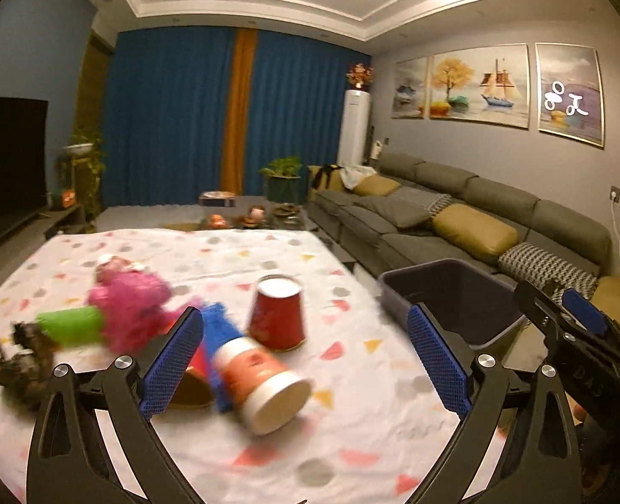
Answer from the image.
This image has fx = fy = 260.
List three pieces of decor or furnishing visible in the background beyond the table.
Curtains, framed pictures, potted plant

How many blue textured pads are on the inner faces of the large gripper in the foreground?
Two

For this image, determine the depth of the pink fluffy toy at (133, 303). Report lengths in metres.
Maybe 0.198 meters.

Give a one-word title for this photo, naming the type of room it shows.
Lounge

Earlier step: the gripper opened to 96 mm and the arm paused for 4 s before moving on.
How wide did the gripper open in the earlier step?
96 mm

